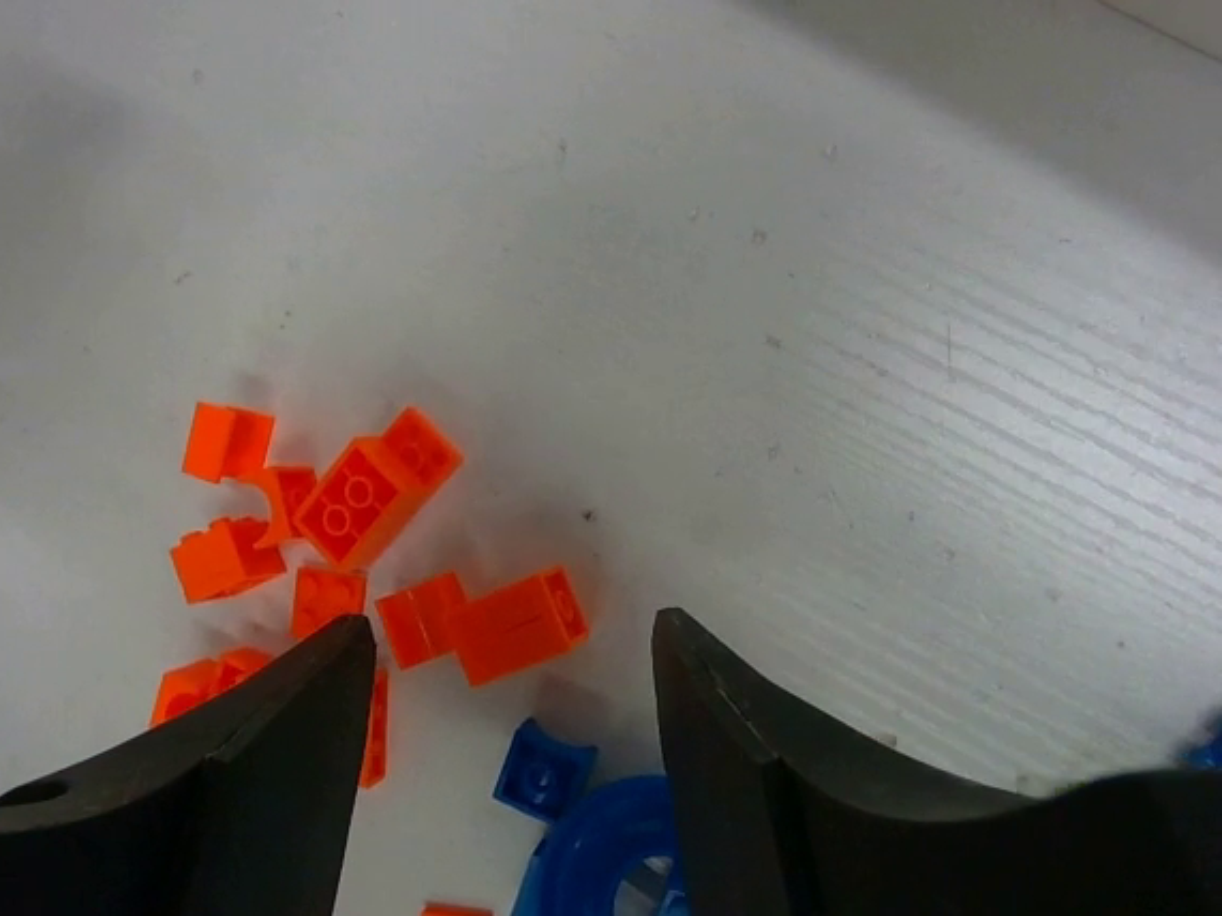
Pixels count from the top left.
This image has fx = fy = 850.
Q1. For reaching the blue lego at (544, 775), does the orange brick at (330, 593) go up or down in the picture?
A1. down

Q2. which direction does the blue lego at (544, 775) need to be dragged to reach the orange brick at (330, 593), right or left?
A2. left

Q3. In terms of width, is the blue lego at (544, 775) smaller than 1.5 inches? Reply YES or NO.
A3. YES

